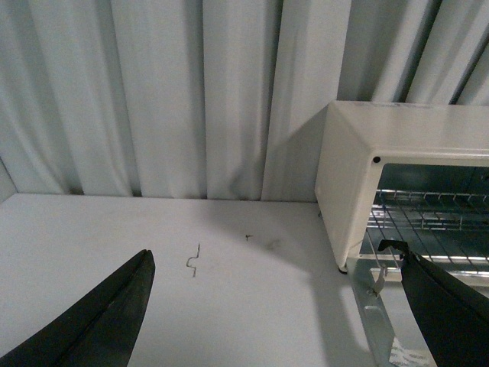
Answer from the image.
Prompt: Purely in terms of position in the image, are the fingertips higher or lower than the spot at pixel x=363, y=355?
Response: higher

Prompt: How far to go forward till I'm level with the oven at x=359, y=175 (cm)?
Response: roughly 22.7 centimeters

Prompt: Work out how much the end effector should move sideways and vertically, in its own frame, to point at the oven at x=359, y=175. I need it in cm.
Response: right 12.2 centimeters, then down 9.0 centimeters

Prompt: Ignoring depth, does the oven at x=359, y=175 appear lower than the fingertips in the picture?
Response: no

